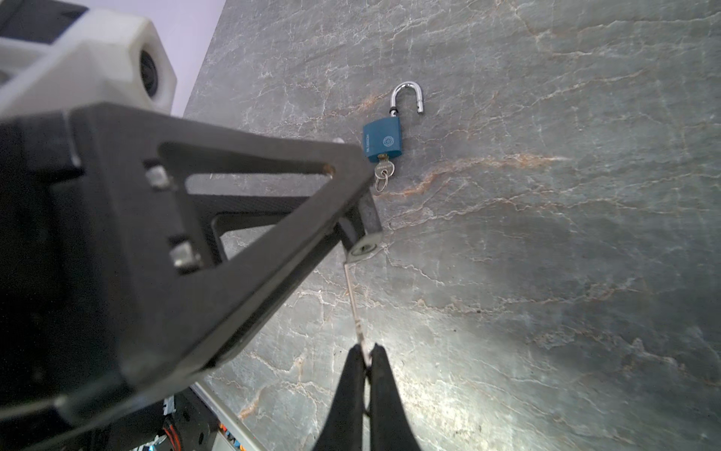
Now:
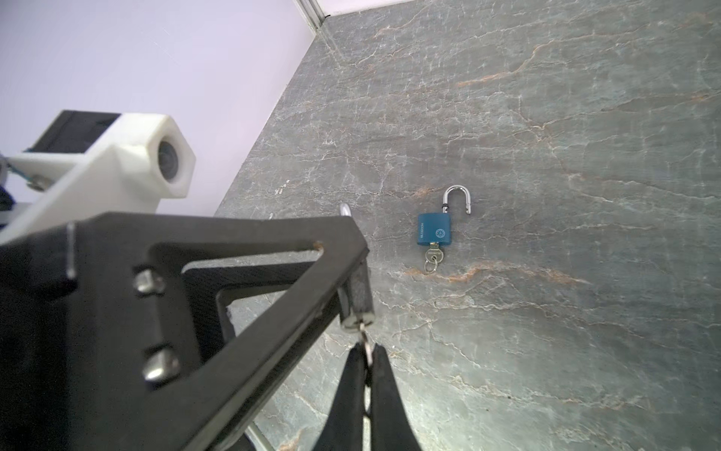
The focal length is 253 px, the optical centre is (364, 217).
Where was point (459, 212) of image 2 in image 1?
[411, 114]
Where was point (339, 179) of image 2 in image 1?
[279, 112]
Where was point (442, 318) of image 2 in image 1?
[398, 239]
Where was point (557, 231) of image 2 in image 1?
[525, 106]
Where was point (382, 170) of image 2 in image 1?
[322, 89]
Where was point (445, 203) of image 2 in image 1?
[393, 106]
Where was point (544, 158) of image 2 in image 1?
[506, 23]
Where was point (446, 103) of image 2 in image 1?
out of view
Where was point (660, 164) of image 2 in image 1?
out of view
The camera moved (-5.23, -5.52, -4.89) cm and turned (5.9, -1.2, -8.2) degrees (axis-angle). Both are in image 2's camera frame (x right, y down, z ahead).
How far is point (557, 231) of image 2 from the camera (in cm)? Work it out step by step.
Match in image 1: (525, 106)
Lens distortion: small, but non-square pixels can throw off triangulation
Depth by eye ≈ 25.3 cm
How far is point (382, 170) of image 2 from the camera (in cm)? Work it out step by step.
Match in image 1: (322, 89)
Lens distortion: small, but non-square pixels can throw off triangulation
Depth by eye ≈ 37.8 cm
